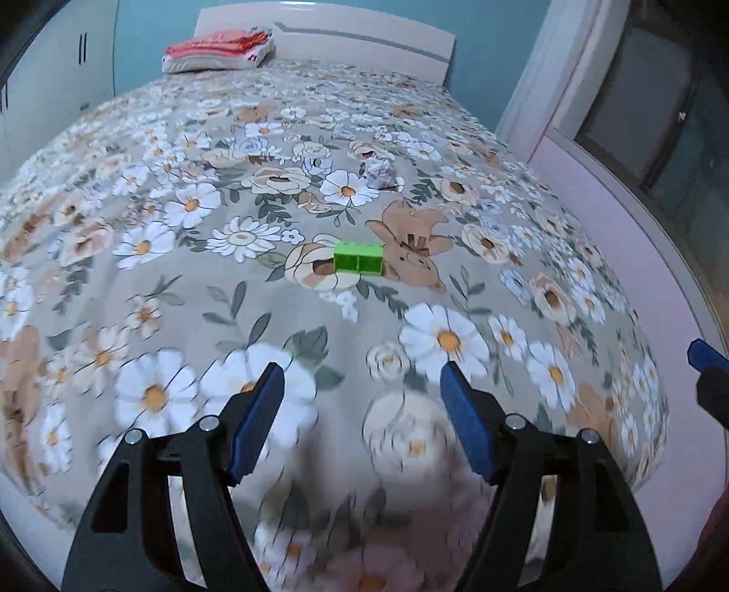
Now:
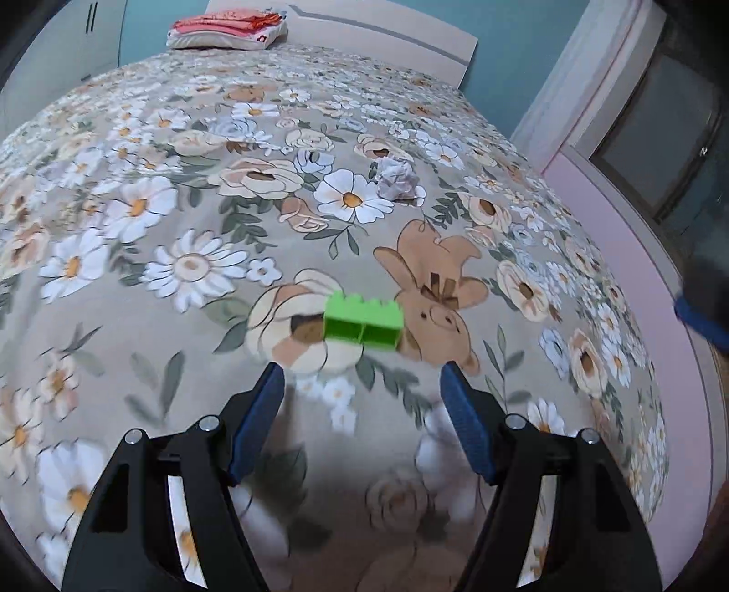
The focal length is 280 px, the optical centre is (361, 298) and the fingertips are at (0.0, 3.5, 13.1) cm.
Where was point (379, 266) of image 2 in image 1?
[369, 230]
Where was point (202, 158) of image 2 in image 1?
[233, 169]
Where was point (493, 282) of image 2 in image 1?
[457, 238]
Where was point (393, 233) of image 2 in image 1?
[379, 210]
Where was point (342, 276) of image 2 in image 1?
[344, 237]
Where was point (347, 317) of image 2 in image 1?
[346, 252]
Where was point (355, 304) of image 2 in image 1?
[352, 246]
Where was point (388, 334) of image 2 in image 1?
[375, 265]
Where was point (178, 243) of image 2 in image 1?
[228, 226]
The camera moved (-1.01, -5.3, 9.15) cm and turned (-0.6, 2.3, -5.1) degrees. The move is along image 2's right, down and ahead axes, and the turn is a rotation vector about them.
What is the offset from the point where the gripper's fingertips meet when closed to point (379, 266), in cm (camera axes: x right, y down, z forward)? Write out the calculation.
Same point in image 1: (369, 230)
Lens distortion: small
Without the rotation = (369, 230) rotated by (0.6, -2.3, 5.1) degrees = (364, 227)
Parallax in y = 227 - 266 = -39 px
Pixels from centre = 227 - 298 = -71 px
Depth = (focal length · move down - pixels from centre · move ahead) / parallax = (280 · (-5.3) - (-71) · 9.15) / (-39) = (-1484 - (-649.65)) / (-39) = -834.35 / (-39) = 21.4 cm
Right of the camera = (x - centre x) · depth / focal length = (379 - 361) · 21.4 / 280 = 1.4 cm
Down from the camera = (y - centre y) · depth / focal length = (266 - 298) · 21.4 / 280 = -2.4 cm
Offset = (right, down, depth) - fingertips = (1.4, -2.4, 21.4) - (0.0, 3.5, 13.1) = (1.4, -5.9, 8.3) cm
Between the fingers? no
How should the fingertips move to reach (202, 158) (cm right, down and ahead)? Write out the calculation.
Same point in image 1: (233, 169)
Lens distortion: too large to triangulate
Estimated depth ≈ 23.0 cm
Right of the camera ≈ -16.5 cm
Down from the camera ≈ -14.6 cm
Offset = (right, down, depth) - fingertips = (-16.5, -14.6, 23.0) - (0.0, 3.5, 13.1) = (-16.5, -18.1, 9.9) cm
Between the fingers? no
